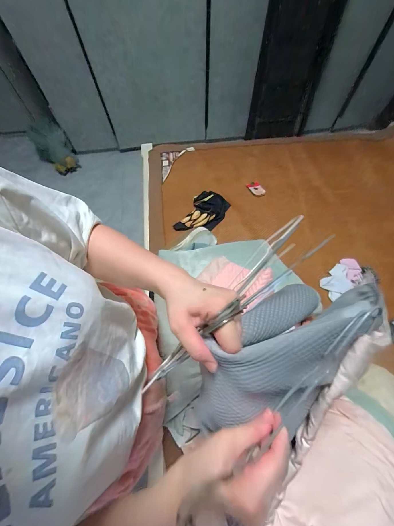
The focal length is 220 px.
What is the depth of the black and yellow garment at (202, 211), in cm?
105.0
